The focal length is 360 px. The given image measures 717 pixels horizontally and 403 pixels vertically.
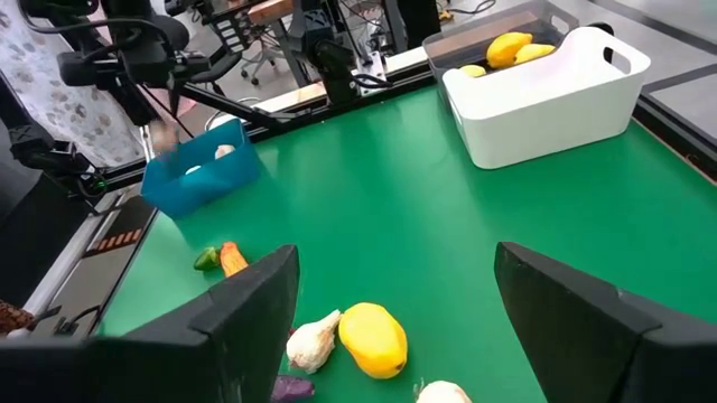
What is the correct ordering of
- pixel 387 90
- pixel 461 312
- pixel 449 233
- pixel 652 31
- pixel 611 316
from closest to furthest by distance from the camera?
pixel 611 316, pixel 461 312, pixel 449 233, pixel 387 90, pixel 652 31

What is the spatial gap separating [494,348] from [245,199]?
0.429m

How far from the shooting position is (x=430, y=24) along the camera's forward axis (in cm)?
233.3

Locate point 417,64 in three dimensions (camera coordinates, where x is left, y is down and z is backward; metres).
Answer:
(-0.117, -0.263, -0.707)

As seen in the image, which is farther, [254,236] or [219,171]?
[219,171]

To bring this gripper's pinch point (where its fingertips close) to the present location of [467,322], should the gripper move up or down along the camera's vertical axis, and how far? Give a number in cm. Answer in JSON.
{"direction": "down", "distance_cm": 9.2}

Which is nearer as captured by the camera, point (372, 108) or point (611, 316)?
point (611, 316)

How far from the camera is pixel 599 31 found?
0.443m

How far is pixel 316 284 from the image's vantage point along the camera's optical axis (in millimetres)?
412

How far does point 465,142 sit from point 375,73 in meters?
0.309

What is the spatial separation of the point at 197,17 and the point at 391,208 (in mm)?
1969

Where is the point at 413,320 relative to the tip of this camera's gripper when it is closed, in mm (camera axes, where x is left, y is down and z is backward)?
(-43, 96, -232)

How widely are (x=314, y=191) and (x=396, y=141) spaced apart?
0.488 feet

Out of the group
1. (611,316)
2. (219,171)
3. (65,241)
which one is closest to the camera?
(611,316)

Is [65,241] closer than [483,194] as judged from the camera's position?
No

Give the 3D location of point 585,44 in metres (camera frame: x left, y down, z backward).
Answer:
(-0.291, -0.198, -0.459)

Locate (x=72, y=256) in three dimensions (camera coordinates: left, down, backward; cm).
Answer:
(182.8, 37.0, -230.9)

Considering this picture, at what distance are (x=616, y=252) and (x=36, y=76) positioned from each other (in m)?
3.204

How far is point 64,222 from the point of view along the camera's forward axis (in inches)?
94.27

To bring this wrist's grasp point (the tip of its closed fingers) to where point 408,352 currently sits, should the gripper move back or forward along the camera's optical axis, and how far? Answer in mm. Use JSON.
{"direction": "forward", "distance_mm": 213}

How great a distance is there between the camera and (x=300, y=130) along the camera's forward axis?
698 millimetres

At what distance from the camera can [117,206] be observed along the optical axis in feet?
8.774

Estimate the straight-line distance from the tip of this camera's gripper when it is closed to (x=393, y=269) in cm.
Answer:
29.1

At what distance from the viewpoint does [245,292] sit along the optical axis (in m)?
0.074

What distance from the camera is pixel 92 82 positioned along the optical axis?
18.86 inches

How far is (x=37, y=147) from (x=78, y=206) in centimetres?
226.2

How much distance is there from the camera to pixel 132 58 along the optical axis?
46.3cm
